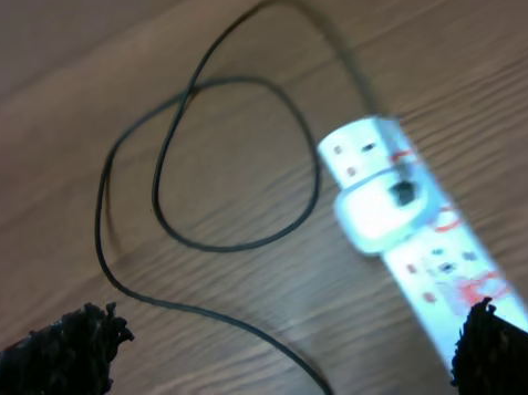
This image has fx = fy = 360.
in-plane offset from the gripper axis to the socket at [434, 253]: right: 10.2 cm and down: 7.4 cm
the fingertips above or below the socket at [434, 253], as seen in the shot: below
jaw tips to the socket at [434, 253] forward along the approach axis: 14.5 cm
